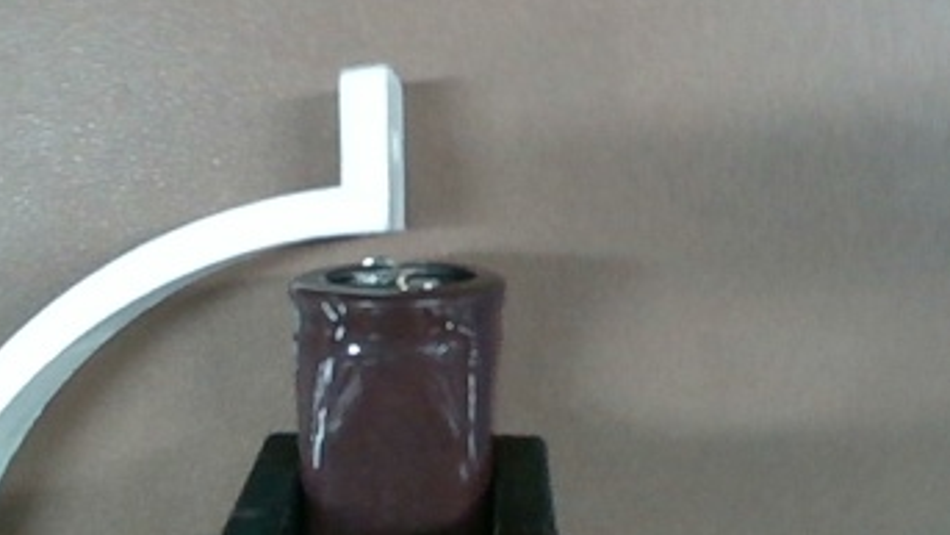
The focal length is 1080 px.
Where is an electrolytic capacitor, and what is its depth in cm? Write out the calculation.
Position in the image: (389, 383)
Edge pixels: (306, 510), (488, 510)
Size in the image = 488 - 306 = 182 px
Actual size ≈ 2.4 cm
Distance = focal length * actual size / size in the image = 1080 * 2.4 / 182 = 14.2 cm
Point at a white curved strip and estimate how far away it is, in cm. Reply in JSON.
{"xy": [101, 339], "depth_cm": 17.3}
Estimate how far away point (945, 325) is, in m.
0.184
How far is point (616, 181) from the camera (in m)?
0.184
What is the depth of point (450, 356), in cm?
13.7
